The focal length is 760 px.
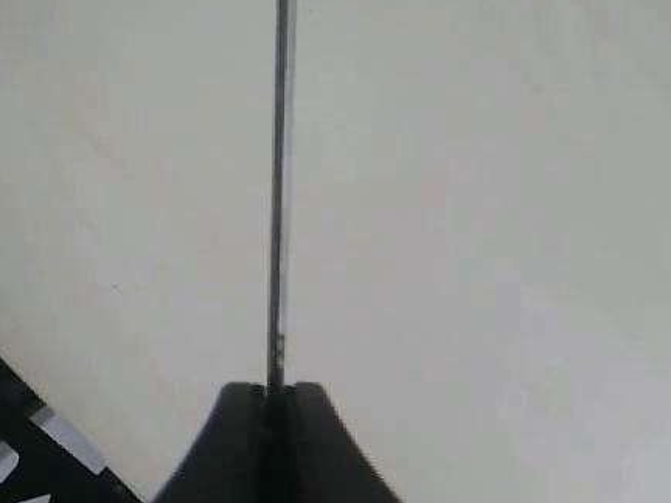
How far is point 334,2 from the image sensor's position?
21.9 cm

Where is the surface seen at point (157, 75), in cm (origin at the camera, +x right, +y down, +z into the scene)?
(-5.3, -5.3, 22.3)

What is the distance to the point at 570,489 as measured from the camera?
9.94 inches

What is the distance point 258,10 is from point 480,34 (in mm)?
64

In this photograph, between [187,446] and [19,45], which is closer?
[19,45]

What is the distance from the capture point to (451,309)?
0.240 metres

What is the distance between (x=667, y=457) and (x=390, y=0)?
16.3 cm

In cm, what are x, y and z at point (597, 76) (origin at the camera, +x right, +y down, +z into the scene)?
(7.4, -5.0, 22.5)

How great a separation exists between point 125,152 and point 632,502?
0.192 metres

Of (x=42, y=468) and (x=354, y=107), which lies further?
(x=42, y=468)

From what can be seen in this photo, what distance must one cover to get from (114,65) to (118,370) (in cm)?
9.6

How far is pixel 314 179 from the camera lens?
0.230 meters

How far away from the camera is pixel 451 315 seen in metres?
0.240

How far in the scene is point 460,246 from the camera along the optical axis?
235 mm

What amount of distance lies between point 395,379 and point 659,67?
0.389 feet

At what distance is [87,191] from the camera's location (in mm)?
231

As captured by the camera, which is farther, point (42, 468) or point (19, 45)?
point (42, 468)

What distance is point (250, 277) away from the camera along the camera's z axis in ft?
0.778

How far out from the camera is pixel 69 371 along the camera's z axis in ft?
0.801

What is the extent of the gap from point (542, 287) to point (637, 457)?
62mm

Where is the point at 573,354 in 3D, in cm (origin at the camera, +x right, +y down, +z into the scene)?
(7.2, 3.1, 24.3)
